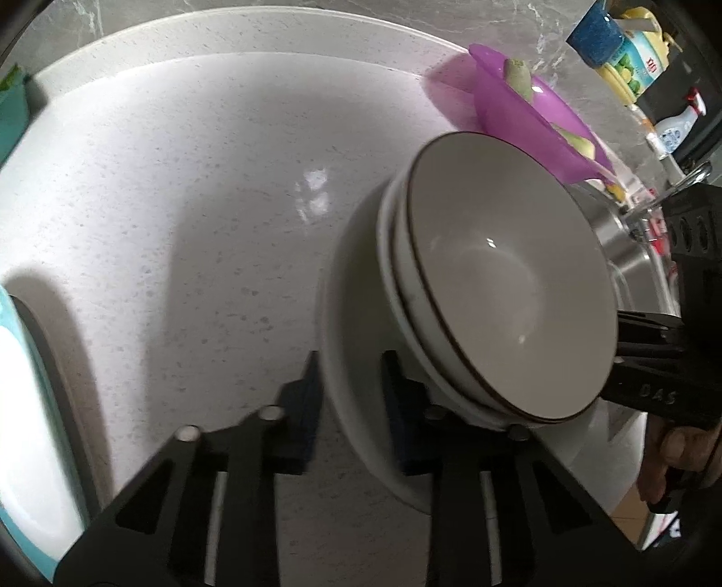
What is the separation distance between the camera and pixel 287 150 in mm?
192

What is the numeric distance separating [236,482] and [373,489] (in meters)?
0.101

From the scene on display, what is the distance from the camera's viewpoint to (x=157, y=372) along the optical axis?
0.117 meters

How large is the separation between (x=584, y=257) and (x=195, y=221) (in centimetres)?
24.8

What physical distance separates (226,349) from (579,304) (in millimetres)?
203

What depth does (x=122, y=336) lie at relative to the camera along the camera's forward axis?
116 mm

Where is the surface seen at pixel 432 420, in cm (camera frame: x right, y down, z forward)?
(2.5, 4.0, 7.5)

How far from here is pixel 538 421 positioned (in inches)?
2.94

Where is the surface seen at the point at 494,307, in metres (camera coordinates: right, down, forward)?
(0.079, 0.010, 0.137)

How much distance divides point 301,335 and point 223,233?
0.079 meters

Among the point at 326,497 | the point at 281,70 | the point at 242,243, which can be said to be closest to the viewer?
the point at 326,497

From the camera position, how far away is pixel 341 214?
180 mm

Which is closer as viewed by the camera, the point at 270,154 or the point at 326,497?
the point at 326,497

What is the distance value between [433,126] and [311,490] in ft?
1.099

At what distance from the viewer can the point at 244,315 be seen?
14.1cm

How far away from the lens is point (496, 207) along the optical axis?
5.66 inches

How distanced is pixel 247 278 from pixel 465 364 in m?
0.121

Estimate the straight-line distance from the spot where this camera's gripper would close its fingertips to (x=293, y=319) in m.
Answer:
0.040

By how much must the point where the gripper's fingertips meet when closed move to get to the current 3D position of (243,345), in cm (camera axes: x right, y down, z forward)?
(-5.6, -0.5, 0.5)

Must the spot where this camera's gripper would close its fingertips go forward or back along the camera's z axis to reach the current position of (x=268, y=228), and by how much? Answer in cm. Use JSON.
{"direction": "forward", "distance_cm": 3.3}

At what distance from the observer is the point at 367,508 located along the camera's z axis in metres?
0.115

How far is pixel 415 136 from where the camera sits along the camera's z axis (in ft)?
0.784

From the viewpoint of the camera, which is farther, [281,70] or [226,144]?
[281,70]

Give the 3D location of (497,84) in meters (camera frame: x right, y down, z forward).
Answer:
(0.161, -0.223, 0.207)

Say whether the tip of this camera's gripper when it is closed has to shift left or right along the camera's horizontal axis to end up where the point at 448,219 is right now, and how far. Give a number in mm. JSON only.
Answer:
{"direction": "right", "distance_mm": 52}

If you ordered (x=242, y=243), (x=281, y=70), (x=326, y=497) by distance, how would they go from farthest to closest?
(x=281, y=70) → (x=242, y=243) → (x=326, y=497)

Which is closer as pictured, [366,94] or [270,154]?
[270,154]
